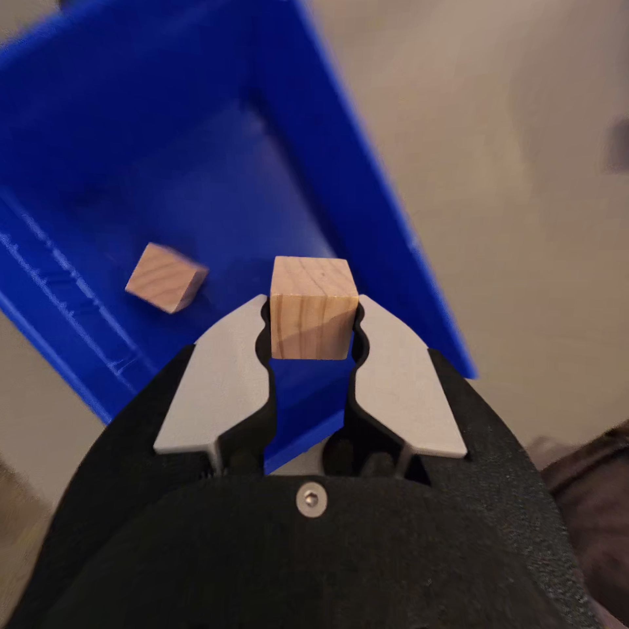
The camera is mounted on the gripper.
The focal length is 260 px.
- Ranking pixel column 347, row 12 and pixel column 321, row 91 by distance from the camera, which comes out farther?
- pixel column 347, row 12
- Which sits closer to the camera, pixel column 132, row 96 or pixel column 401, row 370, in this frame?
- pixel column 401, row 370
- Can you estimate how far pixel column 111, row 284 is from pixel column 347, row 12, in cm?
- 29.4 cm
